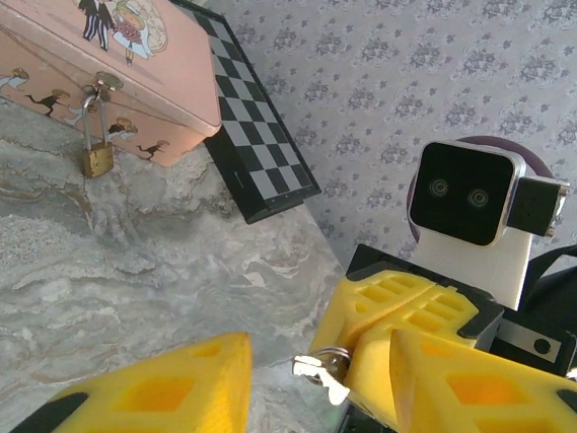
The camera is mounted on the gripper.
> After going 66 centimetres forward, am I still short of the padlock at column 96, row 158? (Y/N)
N.
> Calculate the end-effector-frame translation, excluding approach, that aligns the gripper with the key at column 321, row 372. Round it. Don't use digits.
Right: zero centimetres, down: two centimetres.
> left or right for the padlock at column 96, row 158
Left.
